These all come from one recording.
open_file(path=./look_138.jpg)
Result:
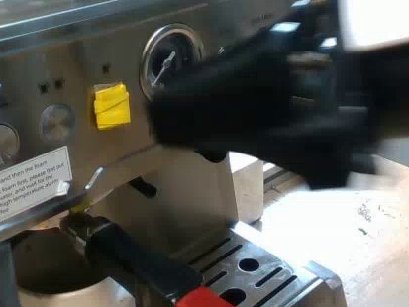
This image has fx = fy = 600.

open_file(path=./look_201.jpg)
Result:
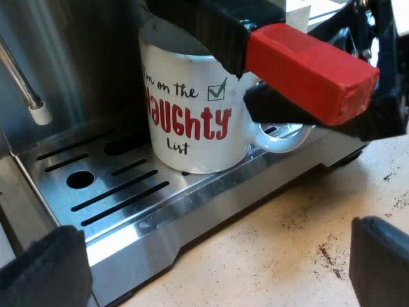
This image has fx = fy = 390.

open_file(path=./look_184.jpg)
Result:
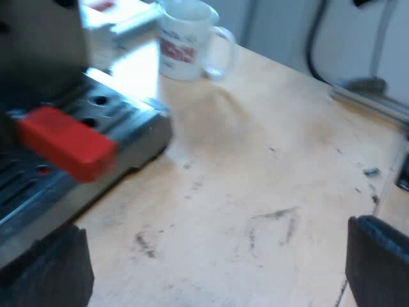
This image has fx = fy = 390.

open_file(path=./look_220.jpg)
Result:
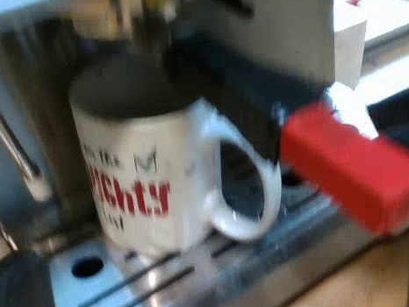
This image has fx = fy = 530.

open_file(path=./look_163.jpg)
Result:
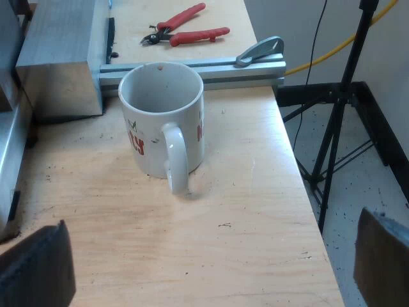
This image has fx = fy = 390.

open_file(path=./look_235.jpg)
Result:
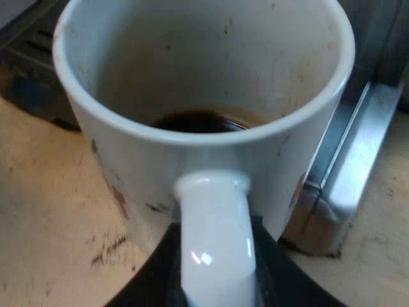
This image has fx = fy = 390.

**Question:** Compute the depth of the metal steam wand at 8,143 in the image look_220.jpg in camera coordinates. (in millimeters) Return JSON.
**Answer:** {"answer_mm": 309}

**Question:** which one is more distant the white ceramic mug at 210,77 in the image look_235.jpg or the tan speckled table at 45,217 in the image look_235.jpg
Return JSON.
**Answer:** {"answer": "tan speckled table"}

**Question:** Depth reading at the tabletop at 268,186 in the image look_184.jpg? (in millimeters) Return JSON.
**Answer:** {"answer_mm": 458}

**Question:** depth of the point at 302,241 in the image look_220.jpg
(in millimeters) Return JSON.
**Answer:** {"answer_mm": 330}

